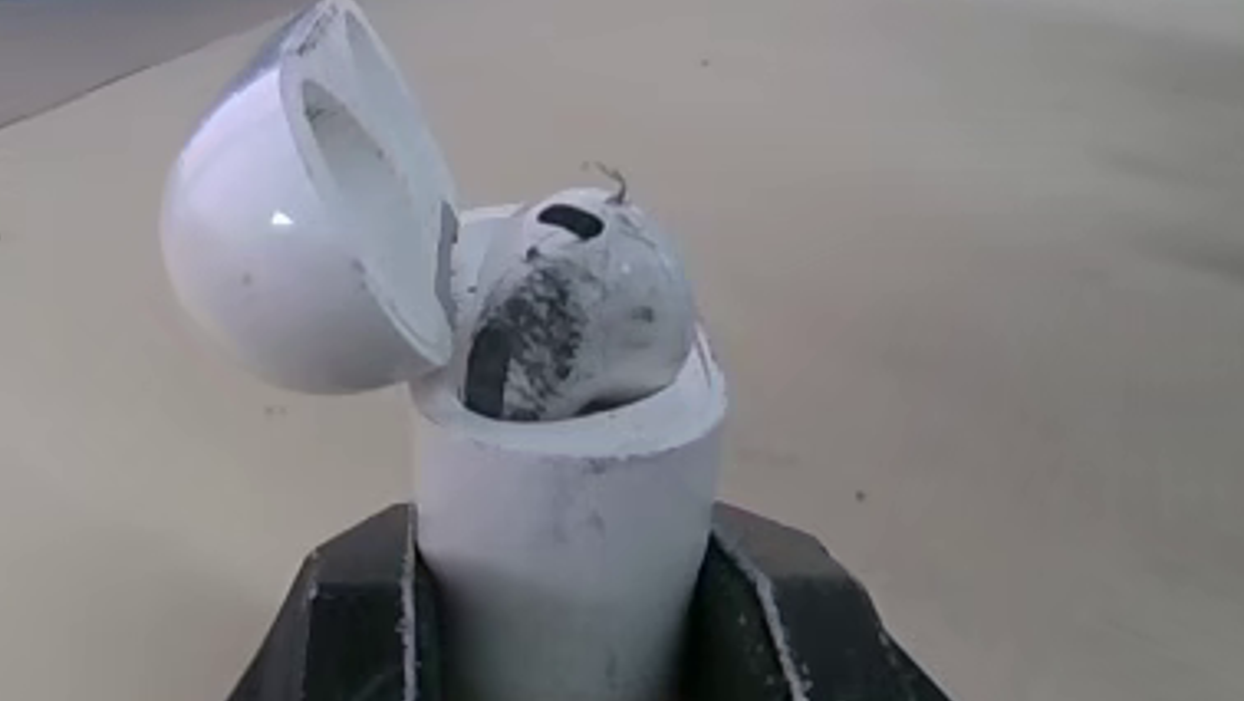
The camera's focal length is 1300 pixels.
How wide does the white earbud located at (584,317) measure (millimetres)?

My estimate is 14 millimetres.

Tell me the distance from the viewpoint to the white earbud located at (584,317). [millimetres]

That's 78 millimetres.

